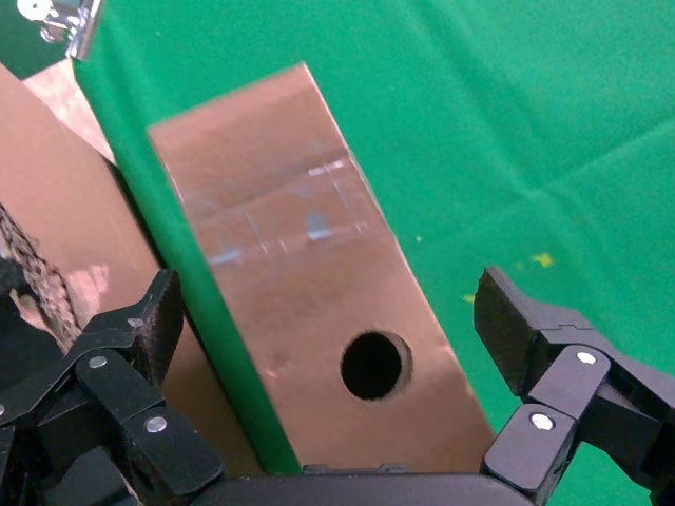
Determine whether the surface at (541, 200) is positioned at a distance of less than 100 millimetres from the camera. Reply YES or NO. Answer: NO
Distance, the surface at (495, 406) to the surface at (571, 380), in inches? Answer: 8.1 inches
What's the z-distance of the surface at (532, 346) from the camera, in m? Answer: 0.124 metres
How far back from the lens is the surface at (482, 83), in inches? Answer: 11.8 inches
